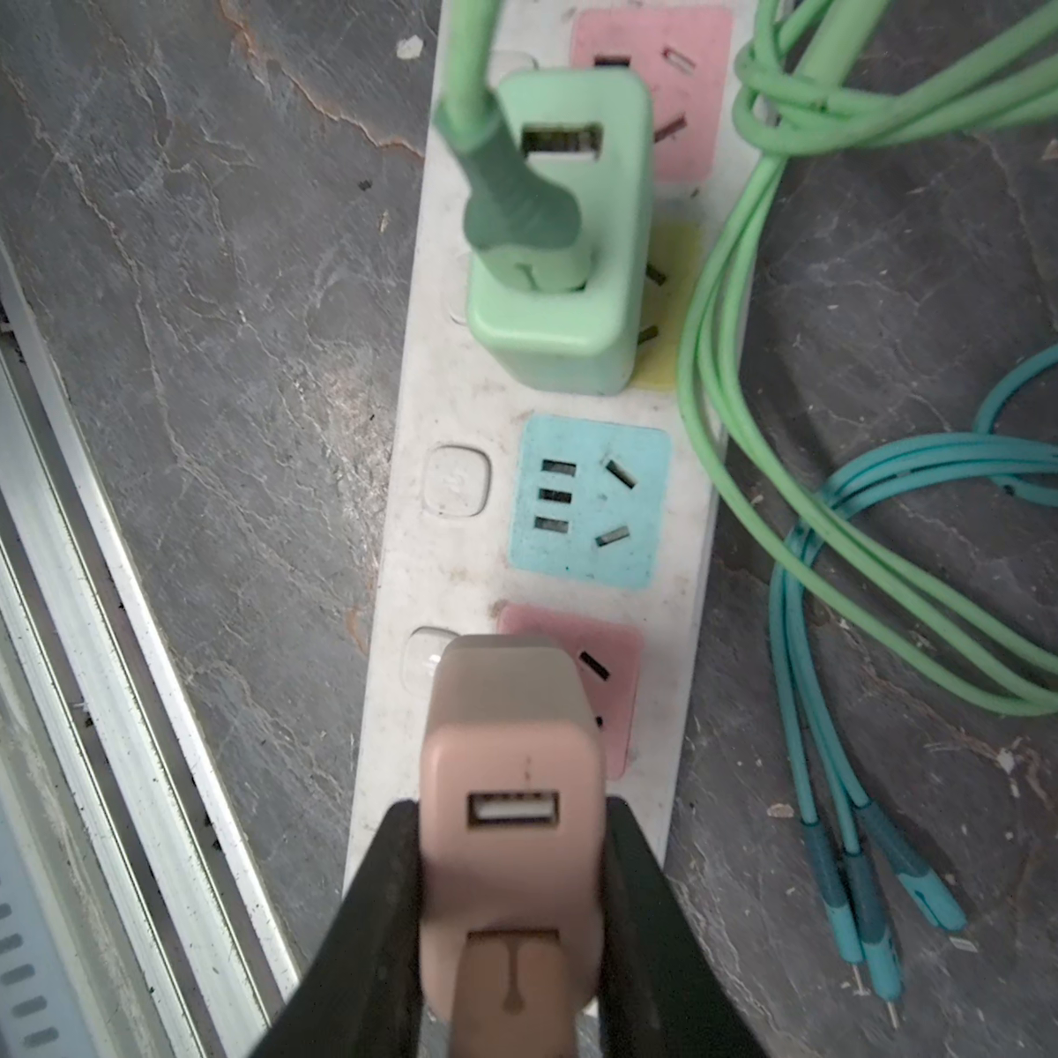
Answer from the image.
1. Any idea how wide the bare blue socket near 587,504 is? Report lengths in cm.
3.4 cm.
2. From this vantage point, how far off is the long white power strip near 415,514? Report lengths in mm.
144 mm.
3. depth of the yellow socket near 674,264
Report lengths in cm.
12.9 cm.
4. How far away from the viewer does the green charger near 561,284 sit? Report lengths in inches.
3.4 in.
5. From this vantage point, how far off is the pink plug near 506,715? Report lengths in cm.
8.3 cm.
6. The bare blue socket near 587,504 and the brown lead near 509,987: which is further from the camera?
The bare blue socket.
